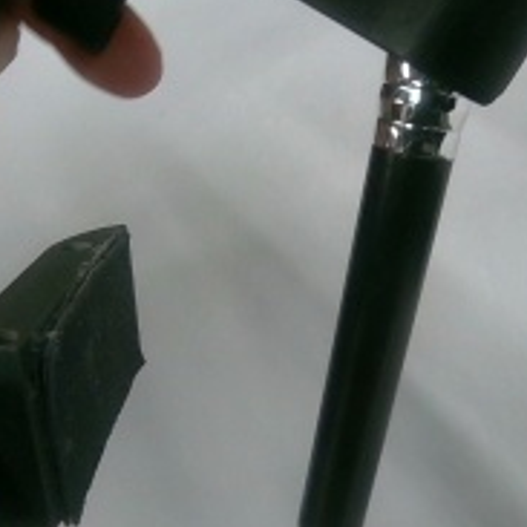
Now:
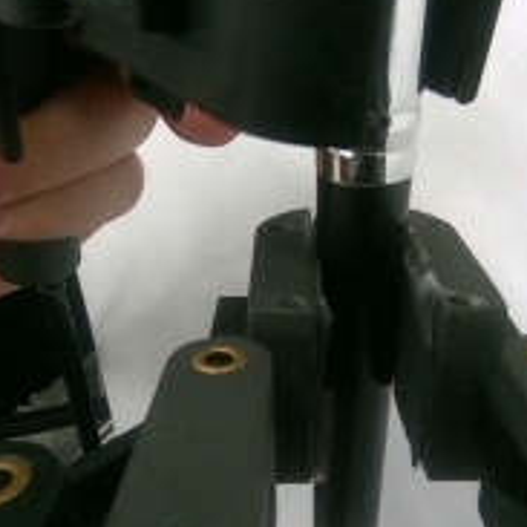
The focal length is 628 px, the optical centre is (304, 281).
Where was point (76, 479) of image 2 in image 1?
on the gripper
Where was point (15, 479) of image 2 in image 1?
on the gripper
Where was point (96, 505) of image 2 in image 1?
on the gripper
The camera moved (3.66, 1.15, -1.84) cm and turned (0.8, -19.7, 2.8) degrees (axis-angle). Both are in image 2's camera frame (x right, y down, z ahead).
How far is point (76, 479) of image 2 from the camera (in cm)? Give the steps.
Same point in image 1: it moves with the camera, so can't triangulate
Estimated depth: about 7.0 cm
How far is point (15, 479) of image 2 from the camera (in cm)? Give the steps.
Same point in image 1: it moves with the camera, so can't triangulate
Estimated depth: about 6.1 cm
